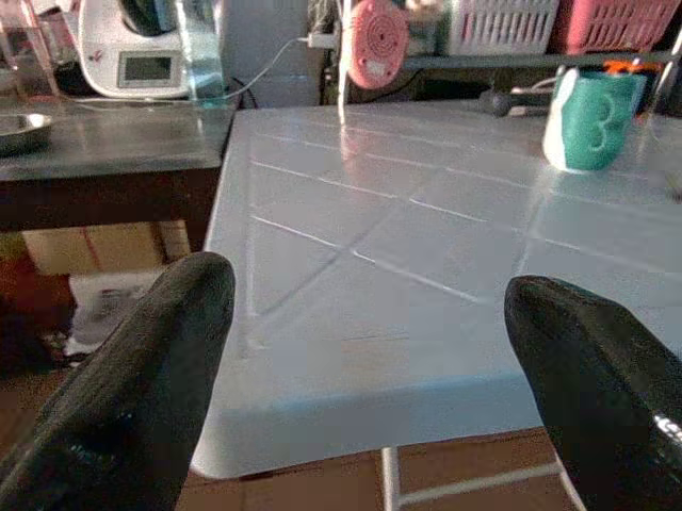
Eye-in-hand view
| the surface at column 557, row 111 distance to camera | 18 inches |
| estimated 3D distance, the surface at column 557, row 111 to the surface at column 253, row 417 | 17 inches |
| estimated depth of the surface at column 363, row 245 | 12 inches |
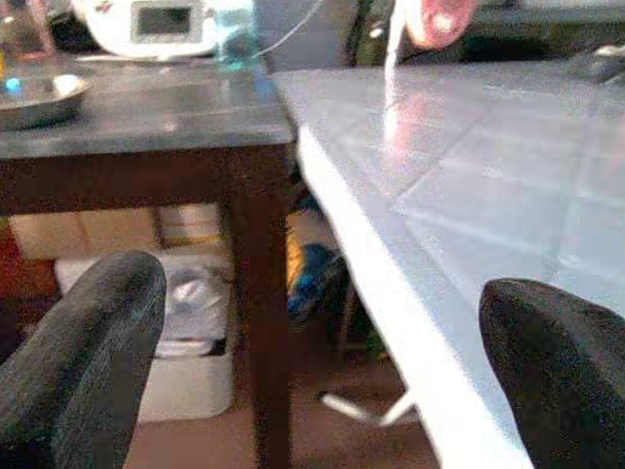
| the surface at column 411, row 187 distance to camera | 15 inches |
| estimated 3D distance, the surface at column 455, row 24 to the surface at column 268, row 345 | 23 inches |
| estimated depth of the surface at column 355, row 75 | 31 inches |
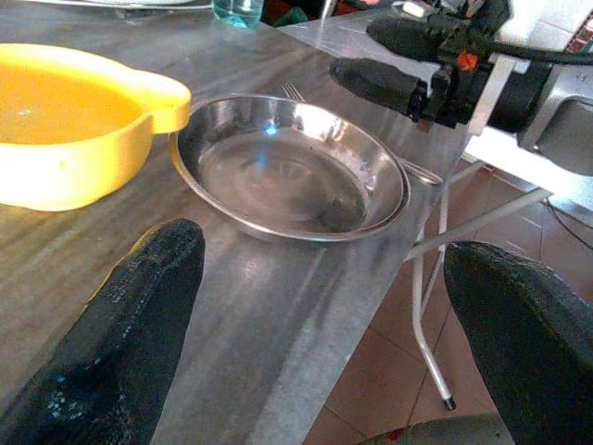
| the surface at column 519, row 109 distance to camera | 10 inches |
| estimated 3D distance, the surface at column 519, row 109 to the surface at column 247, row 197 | 7 inches |
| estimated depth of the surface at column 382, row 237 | 10 inches |
